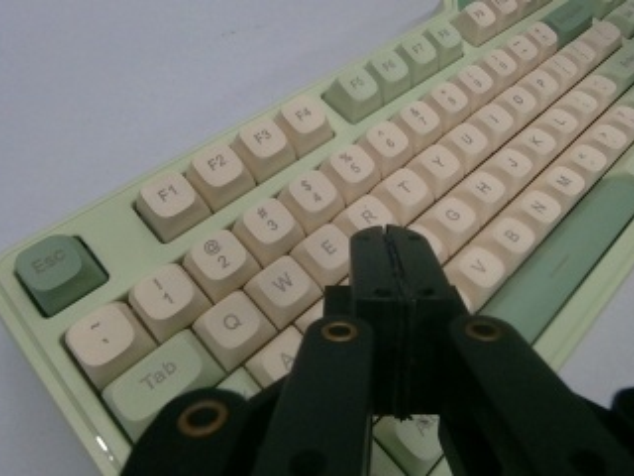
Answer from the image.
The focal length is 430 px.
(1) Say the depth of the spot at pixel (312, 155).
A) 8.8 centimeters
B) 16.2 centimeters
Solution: B)
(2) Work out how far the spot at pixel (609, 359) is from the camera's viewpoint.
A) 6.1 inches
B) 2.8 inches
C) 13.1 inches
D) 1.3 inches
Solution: A)
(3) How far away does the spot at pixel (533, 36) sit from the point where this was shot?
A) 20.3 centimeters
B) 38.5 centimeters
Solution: A)
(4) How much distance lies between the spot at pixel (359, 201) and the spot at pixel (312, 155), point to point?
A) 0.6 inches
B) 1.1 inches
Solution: B)
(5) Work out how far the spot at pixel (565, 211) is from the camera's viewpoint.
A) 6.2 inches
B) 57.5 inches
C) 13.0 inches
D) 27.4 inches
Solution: A)
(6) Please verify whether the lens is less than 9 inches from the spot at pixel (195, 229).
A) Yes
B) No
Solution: A)
